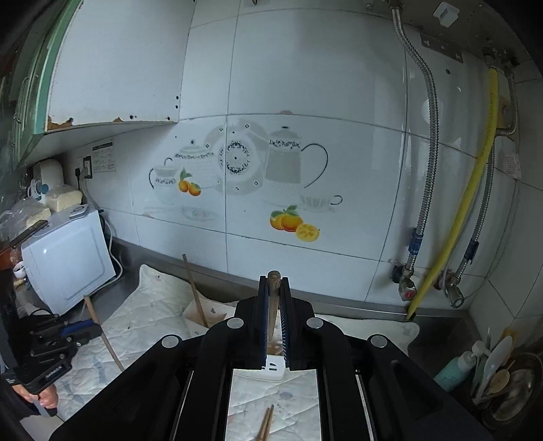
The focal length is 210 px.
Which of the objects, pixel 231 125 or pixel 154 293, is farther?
pixel 154 293

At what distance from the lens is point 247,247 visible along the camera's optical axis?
0.458m

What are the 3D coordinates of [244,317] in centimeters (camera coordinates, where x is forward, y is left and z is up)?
(8.3, 1.1, -3.7)

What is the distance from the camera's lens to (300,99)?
31.2 centimetres

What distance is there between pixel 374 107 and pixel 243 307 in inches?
14.33

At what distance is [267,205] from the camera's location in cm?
40.8

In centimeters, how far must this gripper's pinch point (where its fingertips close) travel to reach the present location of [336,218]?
28.2

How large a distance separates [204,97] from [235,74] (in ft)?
0.262

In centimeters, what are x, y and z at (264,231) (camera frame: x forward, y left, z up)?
(43.1, 1.4, -0.2)

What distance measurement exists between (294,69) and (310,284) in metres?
0.440

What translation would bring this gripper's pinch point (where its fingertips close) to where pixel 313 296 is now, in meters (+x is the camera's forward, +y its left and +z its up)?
(0.319, -0.094, -0.110)

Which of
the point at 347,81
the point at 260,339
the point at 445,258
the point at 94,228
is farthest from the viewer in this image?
the point at 94,228

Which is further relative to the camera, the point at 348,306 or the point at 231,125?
the point at 348,306

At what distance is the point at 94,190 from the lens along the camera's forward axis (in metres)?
0.579

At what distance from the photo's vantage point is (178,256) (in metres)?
0.539

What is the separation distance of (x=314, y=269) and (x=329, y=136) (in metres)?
0.266

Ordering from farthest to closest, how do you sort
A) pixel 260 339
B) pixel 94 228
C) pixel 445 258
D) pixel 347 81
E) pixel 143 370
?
pixel 94 228 > pixel 445 258 > pixel 347 81 > pixel 260 339 > pixel 143 370

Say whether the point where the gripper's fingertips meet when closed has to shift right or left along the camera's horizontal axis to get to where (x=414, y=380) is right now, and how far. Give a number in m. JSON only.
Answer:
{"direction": "right", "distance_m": 0.044}

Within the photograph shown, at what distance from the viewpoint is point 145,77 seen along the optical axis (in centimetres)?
25.7

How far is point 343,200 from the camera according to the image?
0.360 m

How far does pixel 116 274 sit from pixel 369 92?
34.68 inches

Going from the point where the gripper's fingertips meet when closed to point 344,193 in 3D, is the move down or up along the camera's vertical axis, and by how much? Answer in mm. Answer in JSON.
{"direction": "up", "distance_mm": 104}

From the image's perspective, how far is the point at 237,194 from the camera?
417 millimetres

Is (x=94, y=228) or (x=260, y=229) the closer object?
(x=260, y=229)

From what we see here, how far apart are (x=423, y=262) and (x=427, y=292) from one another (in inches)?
3.33

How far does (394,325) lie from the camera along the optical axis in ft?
1.252

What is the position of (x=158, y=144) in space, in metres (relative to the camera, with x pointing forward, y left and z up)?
(0.424, 0.272, 0.210)
